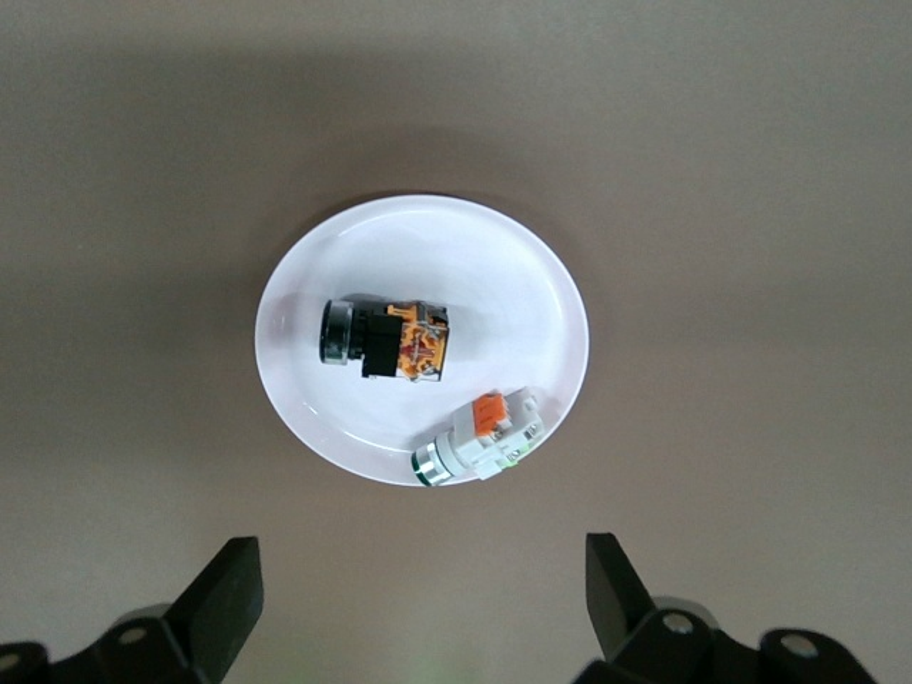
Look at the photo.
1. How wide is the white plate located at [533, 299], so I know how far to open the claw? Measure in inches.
about 7.3 inches
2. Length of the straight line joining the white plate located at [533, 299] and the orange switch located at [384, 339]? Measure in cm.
about 8.7 centimetres
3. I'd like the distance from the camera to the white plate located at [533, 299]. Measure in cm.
about 31.1 centimetres
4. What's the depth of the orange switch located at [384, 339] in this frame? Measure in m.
about 0.289 metres
